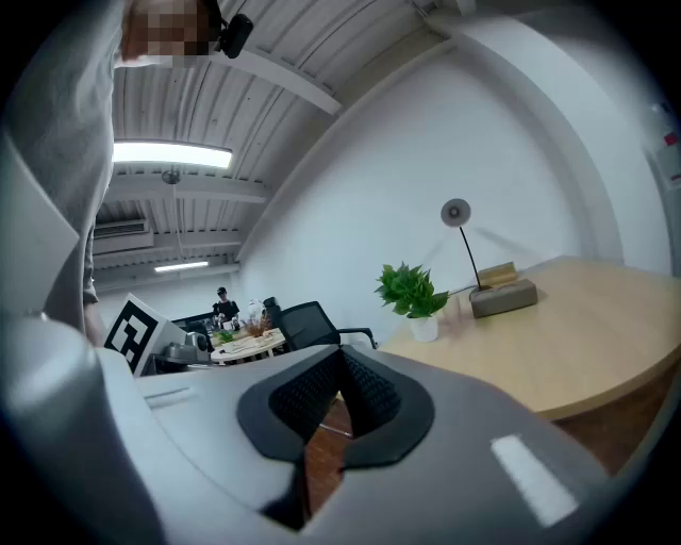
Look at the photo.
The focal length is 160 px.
<question>Which object has the greater depth, point (322, 136) or point (309, 179)?</question>
<answer>point (309, 179)</answer>
<question>Compared with point (232, 160), is point (402, 179) closer to the camera? Return a boolean.</question>
<answer>true</answer>
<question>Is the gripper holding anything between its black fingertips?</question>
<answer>No, nothing is held there.</answer>
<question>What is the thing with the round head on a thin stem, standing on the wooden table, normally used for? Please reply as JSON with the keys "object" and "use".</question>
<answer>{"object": "desk lamp", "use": "lighting up a work surface"}</answer>
<question>In this picture, how far from the camera is the plant near (414, 296), in cm? Round it. Say it as you would aloud.</question>
<answer>forty-eight centimetres</answer>
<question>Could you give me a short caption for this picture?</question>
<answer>A gripper's view of a bright office</answer>
